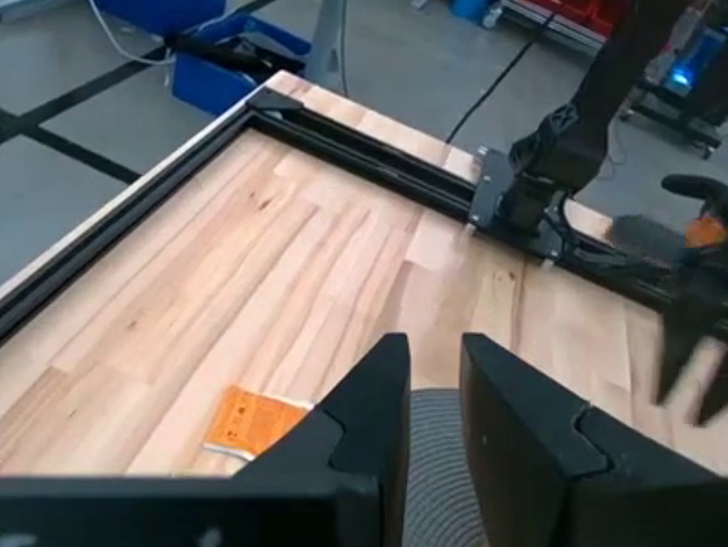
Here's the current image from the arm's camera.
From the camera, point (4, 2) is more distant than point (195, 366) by 1.85 m.
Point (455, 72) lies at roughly 3.46 m from the camera.
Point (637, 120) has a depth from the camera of 3.81 m.
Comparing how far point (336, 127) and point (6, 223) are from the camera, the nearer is point (336, 127).
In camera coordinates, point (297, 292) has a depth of 0.58 m.
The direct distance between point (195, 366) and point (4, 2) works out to 2.52 m.
